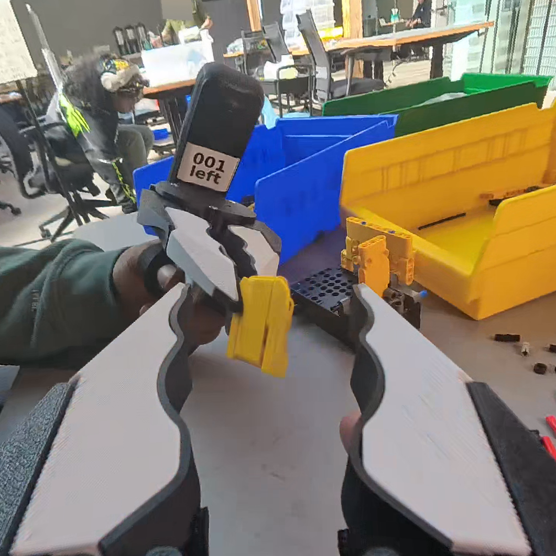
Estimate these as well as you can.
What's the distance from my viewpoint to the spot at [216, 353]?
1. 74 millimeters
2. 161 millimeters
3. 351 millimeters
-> 3. 351 millimeters
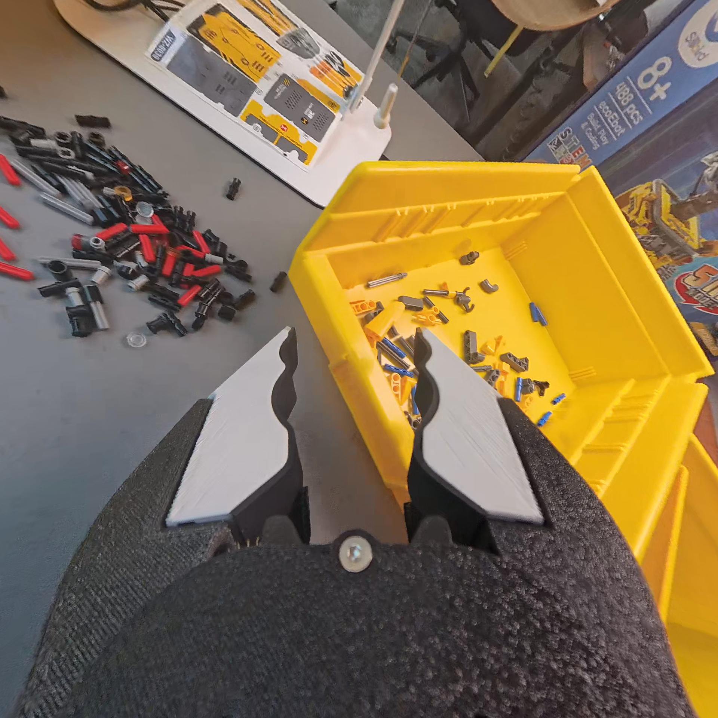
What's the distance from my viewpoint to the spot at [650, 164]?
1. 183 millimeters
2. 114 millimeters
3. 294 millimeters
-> 3. 294 millimeters
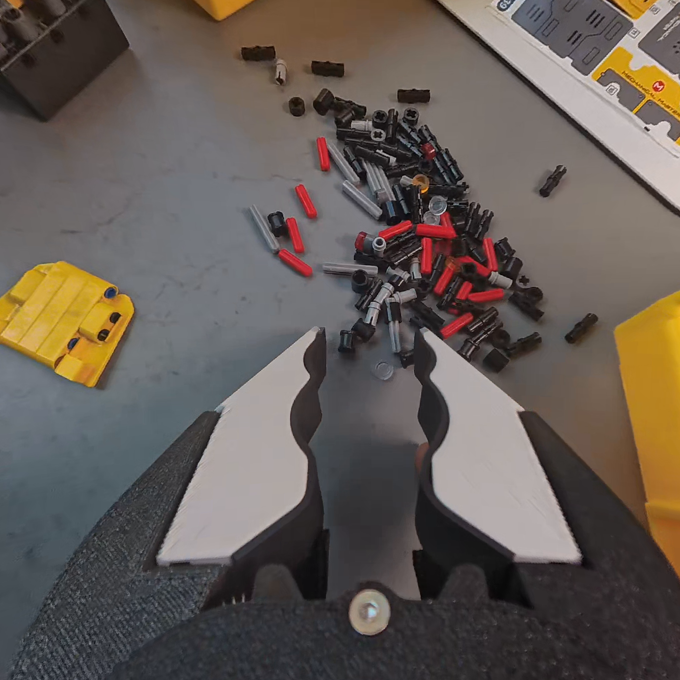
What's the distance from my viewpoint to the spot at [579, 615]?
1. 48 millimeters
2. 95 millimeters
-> 1. 48 millimeters
